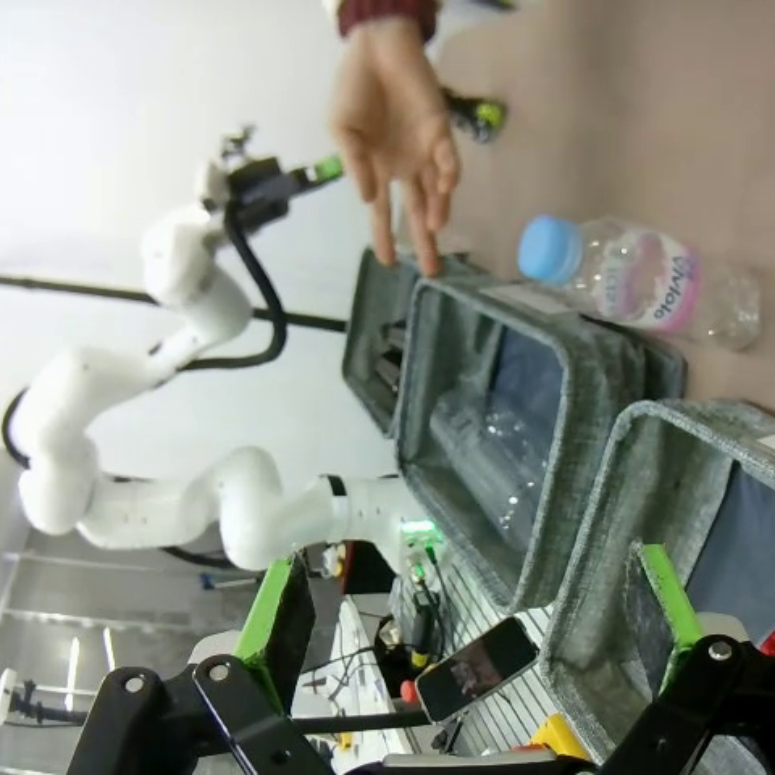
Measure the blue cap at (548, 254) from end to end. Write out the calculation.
Real span ≈ 3.2 cm
Edges: (542, 281), (558, 218)
Apparent span = √((558 - 542)² + (281 - 218)²) = 65 px
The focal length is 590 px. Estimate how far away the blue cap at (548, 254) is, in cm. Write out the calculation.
Depth = focal length × real span / apparent span = 590 × 3.2 / 65 = 29.0 cm
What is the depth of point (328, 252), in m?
1.45
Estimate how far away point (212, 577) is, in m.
3.81
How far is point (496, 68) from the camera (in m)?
0.72
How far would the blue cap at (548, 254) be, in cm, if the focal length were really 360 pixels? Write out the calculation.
Depth = focal length × real span / apparent span = 360 × 3.2 / 65 = 17.7 cm
